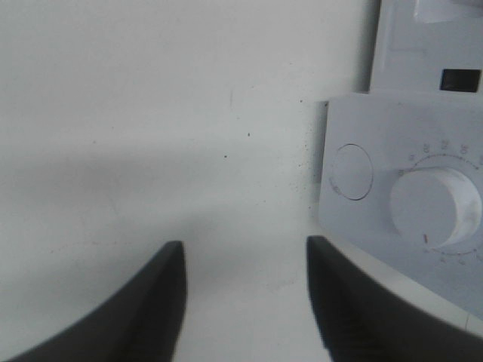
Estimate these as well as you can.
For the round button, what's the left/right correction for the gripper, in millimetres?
About 66 mm to the right.
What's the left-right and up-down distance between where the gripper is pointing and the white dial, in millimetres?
About 82 mm to the right and 1 mm up.
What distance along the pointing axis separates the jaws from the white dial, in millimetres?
53 mm forward.
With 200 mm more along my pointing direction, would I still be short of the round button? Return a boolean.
false
